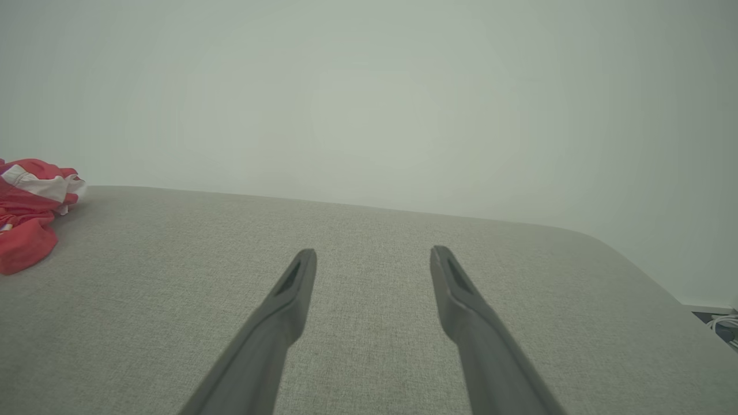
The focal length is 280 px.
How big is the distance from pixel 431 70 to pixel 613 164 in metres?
0.46

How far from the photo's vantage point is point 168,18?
1.903 ft

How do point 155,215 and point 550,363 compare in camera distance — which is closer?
point 550,363

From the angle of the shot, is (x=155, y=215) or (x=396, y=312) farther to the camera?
(x=155, y=215)

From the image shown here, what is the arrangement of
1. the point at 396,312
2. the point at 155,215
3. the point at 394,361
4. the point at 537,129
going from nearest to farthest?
the point at 394,361
the point at 396,312
the point at 155,215
the point at 537,129

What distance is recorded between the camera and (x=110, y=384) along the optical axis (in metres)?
0.20

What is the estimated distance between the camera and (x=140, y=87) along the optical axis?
648 millimetres

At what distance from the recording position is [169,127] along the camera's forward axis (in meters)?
0.69

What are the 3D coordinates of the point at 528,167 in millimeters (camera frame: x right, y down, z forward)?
(362, -140, 641)

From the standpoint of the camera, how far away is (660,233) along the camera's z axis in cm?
67.7

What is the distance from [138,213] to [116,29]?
502 millimetres

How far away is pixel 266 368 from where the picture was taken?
0.217 feet

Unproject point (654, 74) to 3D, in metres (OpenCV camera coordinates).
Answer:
(0.571, -0.309, 0.537)

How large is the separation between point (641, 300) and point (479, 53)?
50.6 cm

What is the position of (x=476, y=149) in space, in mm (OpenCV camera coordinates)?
(241, -179, 638)

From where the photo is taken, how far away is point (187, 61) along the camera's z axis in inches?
24.26

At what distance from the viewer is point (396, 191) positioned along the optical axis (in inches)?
27.56

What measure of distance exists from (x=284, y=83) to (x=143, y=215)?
0.39 metres

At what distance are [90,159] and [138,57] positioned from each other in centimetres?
33.6

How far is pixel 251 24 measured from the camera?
576 millimetres

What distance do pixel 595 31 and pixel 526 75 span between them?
0.467 feet

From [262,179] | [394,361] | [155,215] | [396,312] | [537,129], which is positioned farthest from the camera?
[262,179]

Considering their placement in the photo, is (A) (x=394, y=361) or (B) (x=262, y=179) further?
(B) (x=262, y=179)
